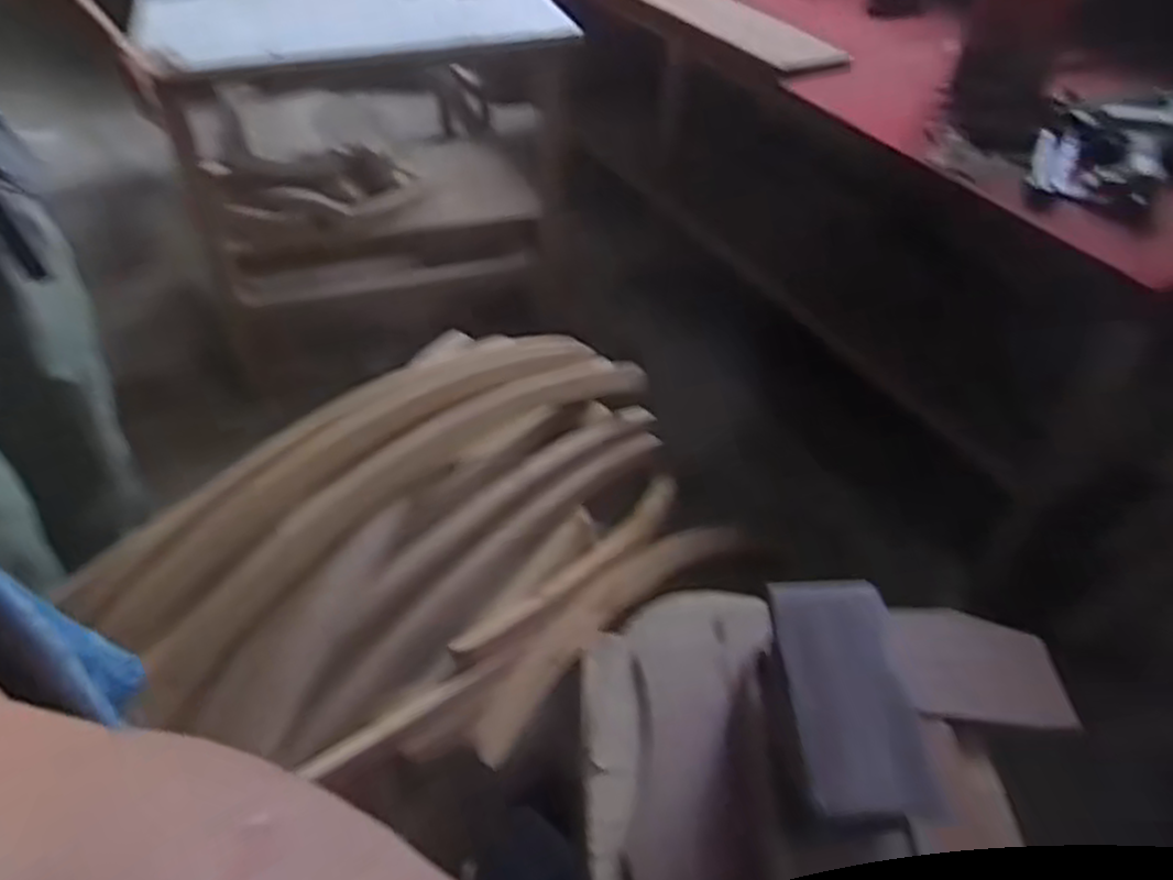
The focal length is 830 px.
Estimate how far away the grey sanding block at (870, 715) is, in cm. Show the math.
Endpoints: (816, 581), (884, 818)
Actual size ≈ 22.0 cm
Apparent size = √((884 - 816)² + (818 - 581)²) = 247 px
Depth = focal length · actual size / apparent size = 830 · 22.0 / 247 = 73.9 cm
